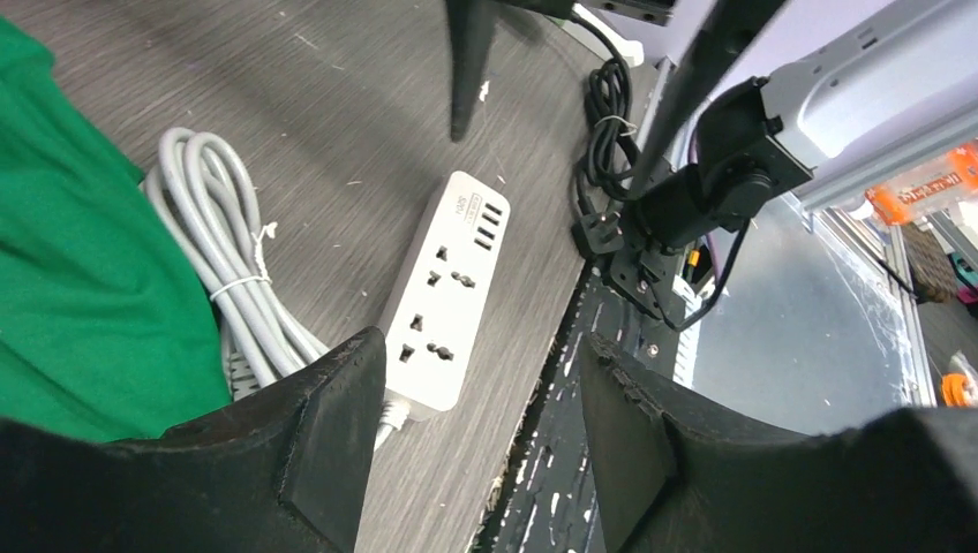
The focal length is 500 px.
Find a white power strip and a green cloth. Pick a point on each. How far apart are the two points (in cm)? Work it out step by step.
White power strip: pixel (433, 313), depth: about 28.0 cm
Green cloth: pixel (110, 346), depth: about 19.6 cm
Offset across the image: about 12.0 cm
Depth offset = 28.0 - 19.6 = 8.4 cm
Total distance = sqrt(offset across the image^2 + depth offset^2) = sqrt(12.0^2 + 8.4^2) = 14.6 cm
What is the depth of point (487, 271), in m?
0.313
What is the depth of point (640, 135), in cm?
54.6
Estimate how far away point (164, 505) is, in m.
0.053
